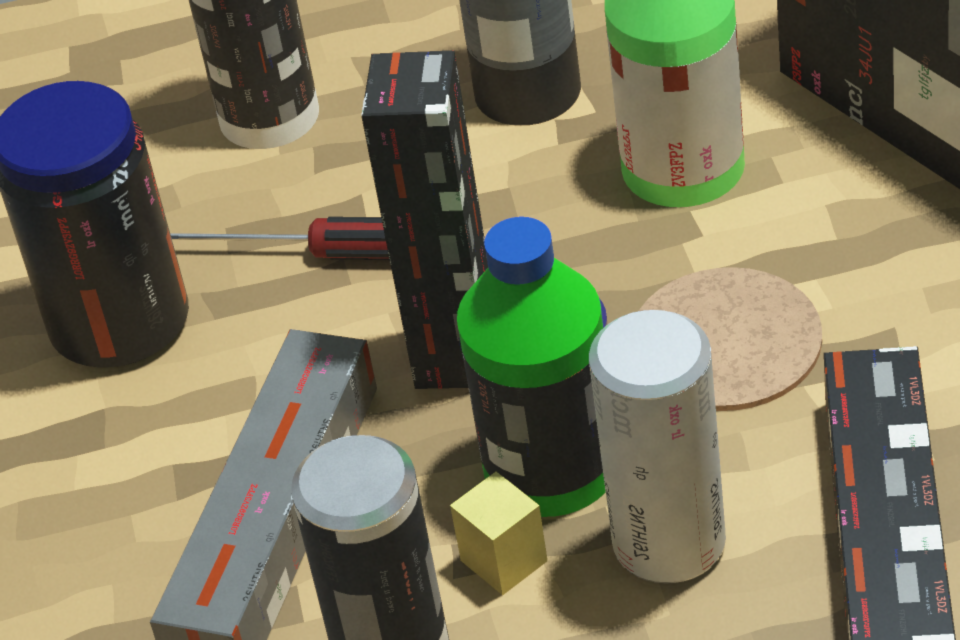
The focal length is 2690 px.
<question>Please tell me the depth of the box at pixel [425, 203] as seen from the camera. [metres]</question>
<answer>1.25 m</answer>
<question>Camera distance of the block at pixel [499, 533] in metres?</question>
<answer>1.22 m</answer>
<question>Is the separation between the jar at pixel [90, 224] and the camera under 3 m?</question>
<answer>yes</answer>
